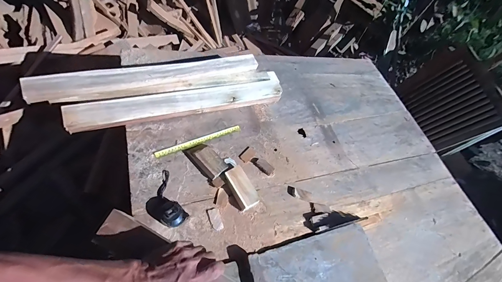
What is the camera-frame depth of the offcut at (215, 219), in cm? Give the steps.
Edge pixels: (212, 208), (219, 231)
Actual size across the view ≈ 6.5 cm
Apparent size = √((219 − 212)² + (231 − 208)²) = 24 px
Focal length ≈ 250 px
Distance from the camera = focal length × actual size ÷ apparent size = 250 × 6.5 ÷ 24 = 67.7 cm
